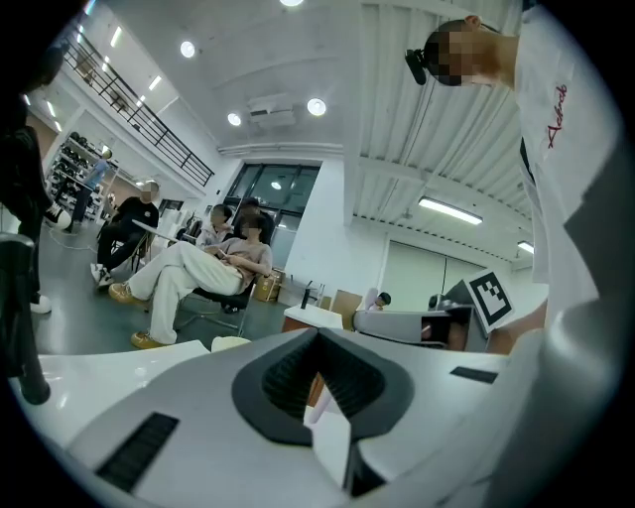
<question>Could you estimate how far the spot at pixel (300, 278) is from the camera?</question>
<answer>3.45 metres.</answer>
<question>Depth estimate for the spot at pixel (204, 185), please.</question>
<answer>4.86 metres.</answer>
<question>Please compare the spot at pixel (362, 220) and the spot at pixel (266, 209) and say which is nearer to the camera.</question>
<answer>The spot at pixel (362, 220).</answer>
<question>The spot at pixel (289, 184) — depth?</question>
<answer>4.84 metres.</answer>
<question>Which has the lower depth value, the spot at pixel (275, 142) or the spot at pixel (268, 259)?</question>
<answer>The spot at pixel (268, 259).</answer>
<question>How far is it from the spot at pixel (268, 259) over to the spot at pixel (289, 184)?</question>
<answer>4.33 metres.</answer>
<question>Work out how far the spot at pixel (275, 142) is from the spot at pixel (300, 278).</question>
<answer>4.58 metres.</answer>
